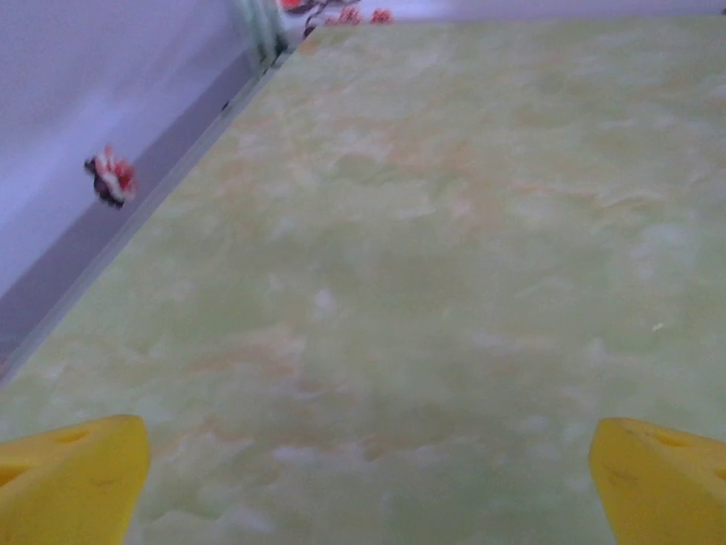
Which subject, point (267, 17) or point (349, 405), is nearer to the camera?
point (349, 405)

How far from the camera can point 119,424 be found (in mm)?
88

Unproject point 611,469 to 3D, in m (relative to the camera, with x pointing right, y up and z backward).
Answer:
(0.051, -0.041, -0.091)

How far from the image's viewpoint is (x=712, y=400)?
0.506ft

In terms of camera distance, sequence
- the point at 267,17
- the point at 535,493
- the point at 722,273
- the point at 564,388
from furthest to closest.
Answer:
the point at 267,17
the point at 722,273
the point at 564,388
the point at 535,493

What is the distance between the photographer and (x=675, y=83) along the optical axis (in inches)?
10.97

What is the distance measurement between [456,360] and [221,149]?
8.82 inches

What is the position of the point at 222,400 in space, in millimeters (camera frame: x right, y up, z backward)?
(-58, -53, -183)

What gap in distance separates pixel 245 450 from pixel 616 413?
136mm

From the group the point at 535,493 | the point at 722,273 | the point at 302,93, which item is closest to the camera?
the point at 535,493

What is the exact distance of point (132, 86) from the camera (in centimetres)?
32.8

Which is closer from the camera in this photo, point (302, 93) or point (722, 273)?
point (722, 273)

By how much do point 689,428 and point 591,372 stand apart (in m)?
0.03

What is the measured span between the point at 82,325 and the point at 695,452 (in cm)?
24.7

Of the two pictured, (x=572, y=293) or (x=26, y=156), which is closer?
(x=572, y=293)

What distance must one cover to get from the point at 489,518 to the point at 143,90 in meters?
0.36

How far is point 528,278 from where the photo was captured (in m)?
0.20

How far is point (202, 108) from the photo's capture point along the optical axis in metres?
0.40

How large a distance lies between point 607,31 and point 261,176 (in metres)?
0.28

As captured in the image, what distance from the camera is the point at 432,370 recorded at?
0.583 feet

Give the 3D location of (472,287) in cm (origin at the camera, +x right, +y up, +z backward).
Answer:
(4.9, -0.7, -20.1)

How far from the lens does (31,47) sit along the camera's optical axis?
0.26 meters

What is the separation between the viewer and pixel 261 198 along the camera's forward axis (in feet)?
0.88
